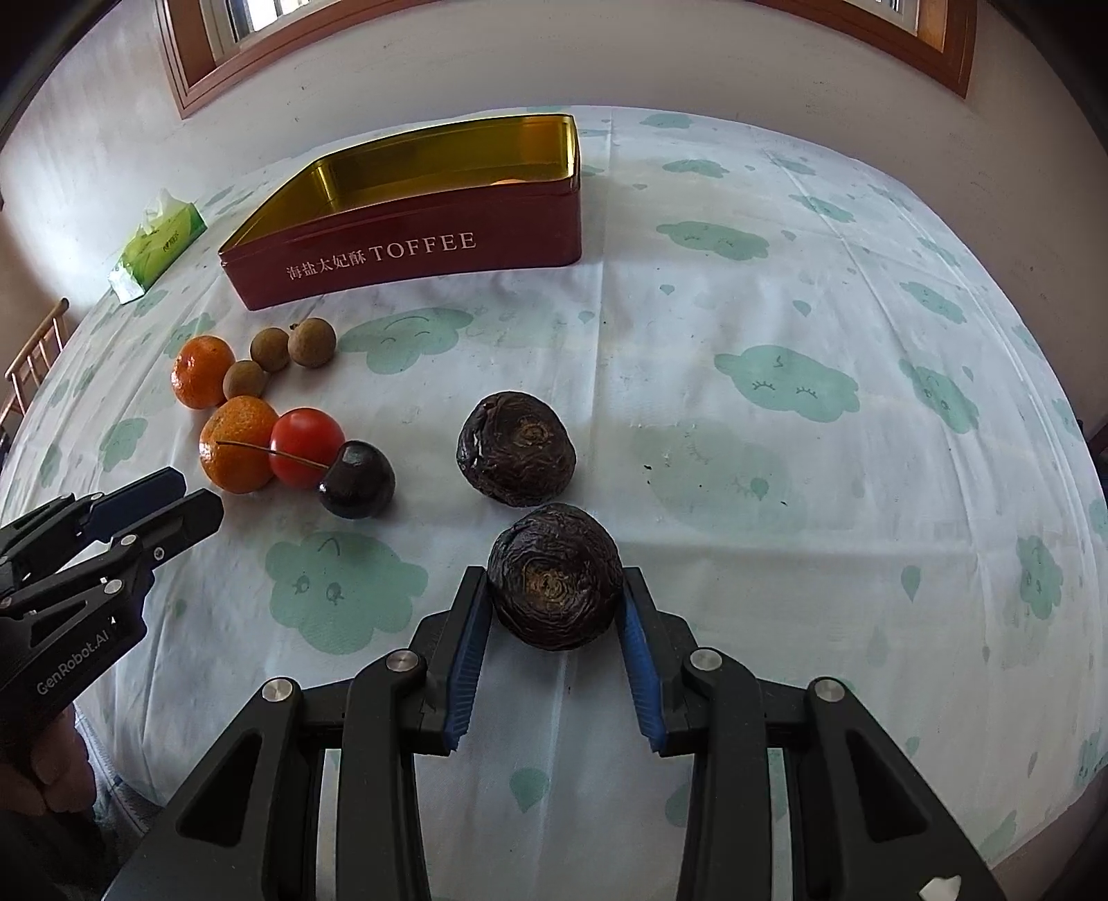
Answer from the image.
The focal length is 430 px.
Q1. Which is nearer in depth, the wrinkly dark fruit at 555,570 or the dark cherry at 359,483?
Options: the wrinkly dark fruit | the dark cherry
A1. the wrinkly dark fruit

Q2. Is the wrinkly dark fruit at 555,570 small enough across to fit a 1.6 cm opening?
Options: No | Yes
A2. No

